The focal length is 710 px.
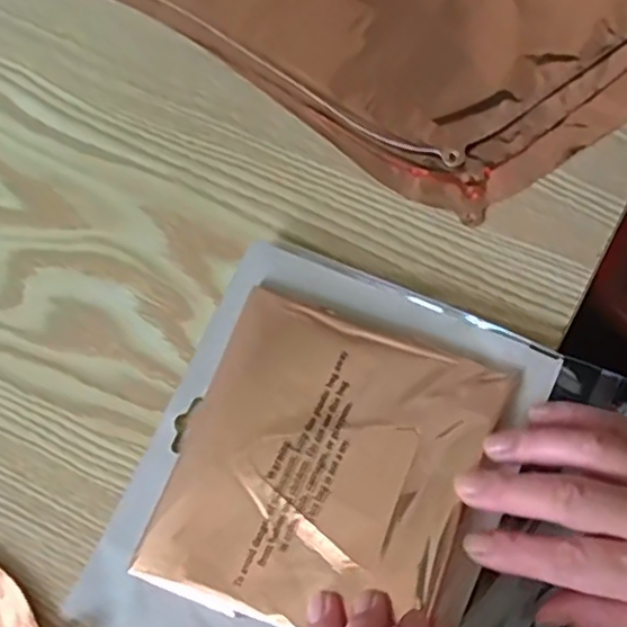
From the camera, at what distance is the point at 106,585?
0.324 meters

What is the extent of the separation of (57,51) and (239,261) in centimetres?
17.1

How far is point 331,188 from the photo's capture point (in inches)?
15.48

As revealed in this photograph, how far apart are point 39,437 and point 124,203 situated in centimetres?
12.8

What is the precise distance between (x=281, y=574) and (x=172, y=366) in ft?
0.386

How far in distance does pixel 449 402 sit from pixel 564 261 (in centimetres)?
10.1

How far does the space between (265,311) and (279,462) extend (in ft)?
0.243

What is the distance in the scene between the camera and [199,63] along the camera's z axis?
44.0cm

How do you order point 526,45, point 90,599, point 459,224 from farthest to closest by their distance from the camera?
point 526,45
point 459,224
point 90,599

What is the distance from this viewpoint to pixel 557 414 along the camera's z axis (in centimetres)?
29.3

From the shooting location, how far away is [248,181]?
0.403 m

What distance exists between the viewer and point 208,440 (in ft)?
1.112

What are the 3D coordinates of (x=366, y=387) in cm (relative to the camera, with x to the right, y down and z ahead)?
(2.6, 3.6, 32.9)

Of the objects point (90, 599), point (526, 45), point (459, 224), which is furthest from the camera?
point (526, 45)

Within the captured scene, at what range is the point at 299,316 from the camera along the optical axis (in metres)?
0.349

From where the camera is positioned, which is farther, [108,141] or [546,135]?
[108,141]

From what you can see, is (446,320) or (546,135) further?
(546,135)

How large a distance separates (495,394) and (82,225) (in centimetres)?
23.1

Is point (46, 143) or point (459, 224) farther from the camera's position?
point (46, 143)

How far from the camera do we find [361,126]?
0.405 meters

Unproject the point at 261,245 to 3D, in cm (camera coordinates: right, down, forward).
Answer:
(-2.2, -3.1, 37.4)

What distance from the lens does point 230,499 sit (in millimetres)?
324

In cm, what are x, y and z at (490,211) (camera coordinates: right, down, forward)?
(9.4, -5.2, 37.2)
